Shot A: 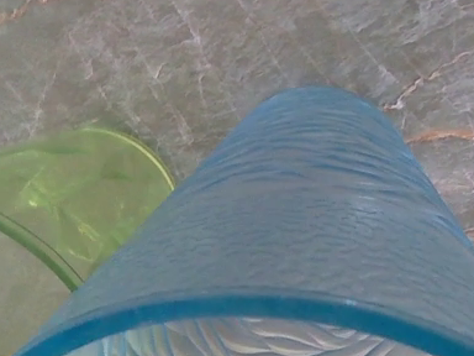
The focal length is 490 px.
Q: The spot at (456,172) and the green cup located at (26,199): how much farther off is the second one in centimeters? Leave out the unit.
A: 4.2
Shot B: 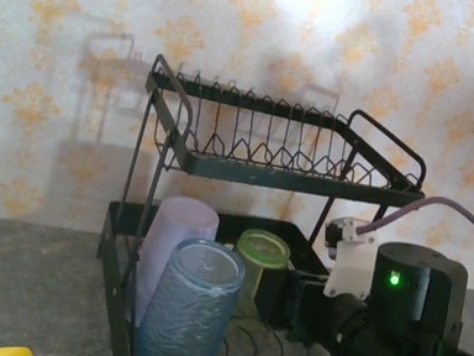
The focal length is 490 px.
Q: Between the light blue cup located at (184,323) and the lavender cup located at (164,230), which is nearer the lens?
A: light blue cup
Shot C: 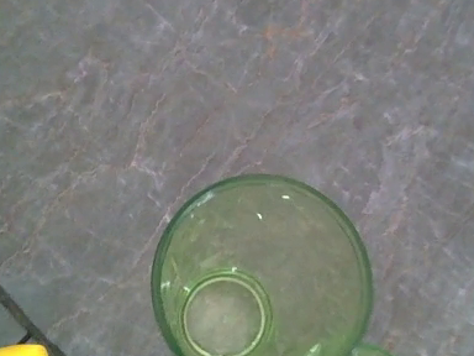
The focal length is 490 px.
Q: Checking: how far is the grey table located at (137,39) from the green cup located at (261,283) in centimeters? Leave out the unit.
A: 20.3
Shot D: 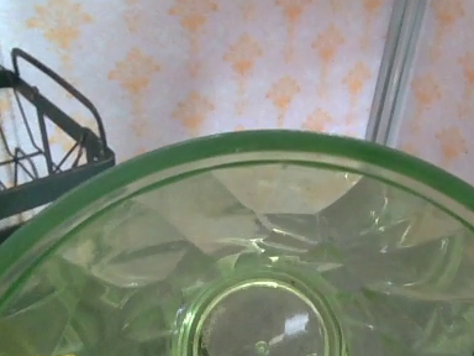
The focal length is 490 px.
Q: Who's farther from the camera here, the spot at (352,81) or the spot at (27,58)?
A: spot at (352,81)
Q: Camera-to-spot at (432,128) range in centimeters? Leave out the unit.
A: 74.4
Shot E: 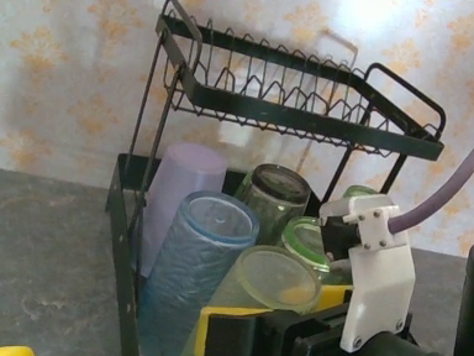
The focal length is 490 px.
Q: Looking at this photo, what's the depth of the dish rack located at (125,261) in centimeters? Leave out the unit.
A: 47.0
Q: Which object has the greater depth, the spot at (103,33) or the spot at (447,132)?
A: spot at (447,132)
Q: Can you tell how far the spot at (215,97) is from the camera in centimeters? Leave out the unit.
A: 37.3
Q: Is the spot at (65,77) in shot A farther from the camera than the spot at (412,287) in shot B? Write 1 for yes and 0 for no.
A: 0
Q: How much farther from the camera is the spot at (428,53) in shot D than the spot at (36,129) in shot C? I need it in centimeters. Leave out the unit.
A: 37.9
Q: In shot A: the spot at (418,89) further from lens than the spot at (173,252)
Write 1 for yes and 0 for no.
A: 1
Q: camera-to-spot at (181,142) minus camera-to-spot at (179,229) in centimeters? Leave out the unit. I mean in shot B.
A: -6.8
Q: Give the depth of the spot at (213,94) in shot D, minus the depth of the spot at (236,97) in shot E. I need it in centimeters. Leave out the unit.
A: 24.0
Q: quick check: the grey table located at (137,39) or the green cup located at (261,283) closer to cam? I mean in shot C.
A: green cup
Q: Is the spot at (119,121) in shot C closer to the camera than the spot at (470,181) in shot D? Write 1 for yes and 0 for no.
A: 1
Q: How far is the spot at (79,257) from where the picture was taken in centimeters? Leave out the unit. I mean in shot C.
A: 30.8
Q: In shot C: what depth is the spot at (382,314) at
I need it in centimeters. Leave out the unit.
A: 32.0
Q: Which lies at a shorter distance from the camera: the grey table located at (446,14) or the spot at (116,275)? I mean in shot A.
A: spot at (116,275)
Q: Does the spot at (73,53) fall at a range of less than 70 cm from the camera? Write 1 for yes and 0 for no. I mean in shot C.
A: 1
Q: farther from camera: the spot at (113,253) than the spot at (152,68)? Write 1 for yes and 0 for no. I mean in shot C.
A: 0
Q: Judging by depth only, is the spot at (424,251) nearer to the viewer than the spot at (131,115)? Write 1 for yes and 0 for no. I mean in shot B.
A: 1
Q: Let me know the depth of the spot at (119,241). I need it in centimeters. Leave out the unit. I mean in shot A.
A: 21.6
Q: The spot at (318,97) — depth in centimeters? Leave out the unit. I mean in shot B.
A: 64.4
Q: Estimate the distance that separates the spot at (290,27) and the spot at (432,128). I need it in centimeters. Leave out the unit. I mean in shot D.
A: 28.8
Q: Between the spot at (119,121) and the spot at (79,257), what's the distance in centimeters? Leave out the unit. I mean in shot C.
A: 9.7
